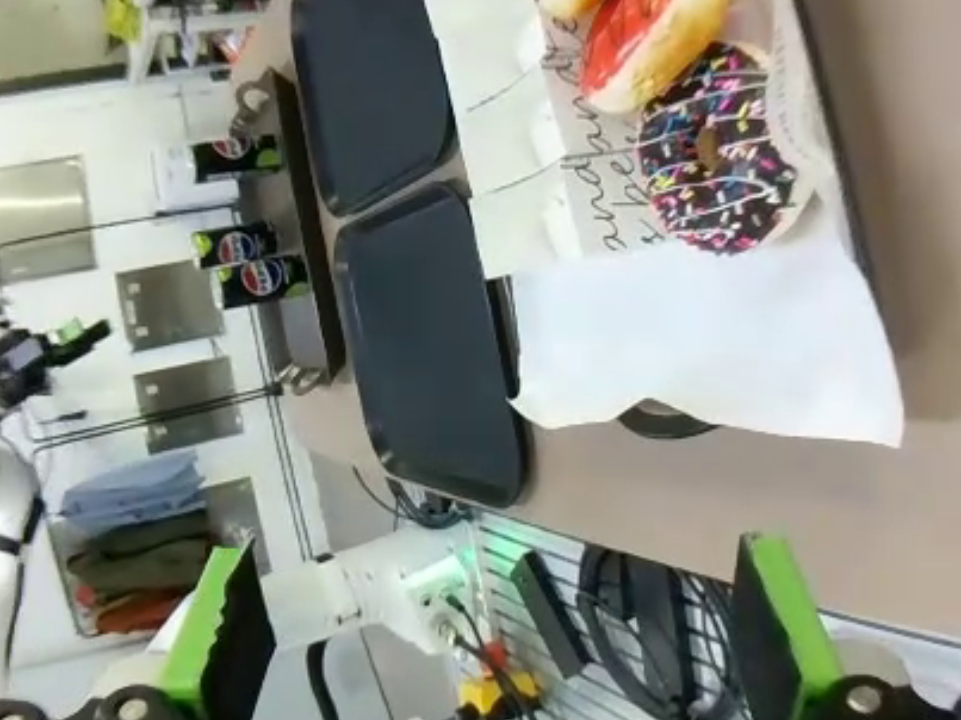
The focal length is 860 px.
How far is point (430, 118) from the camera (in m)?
0.675
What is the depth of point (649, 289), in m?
0.451
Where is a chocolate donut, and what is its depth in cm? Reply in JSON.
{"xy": [718, 175], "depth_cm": 34.5}
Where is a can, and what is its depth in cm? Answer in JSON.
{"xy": [237, 241], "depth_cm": 105.0}
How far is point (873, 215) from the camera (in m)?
0.332
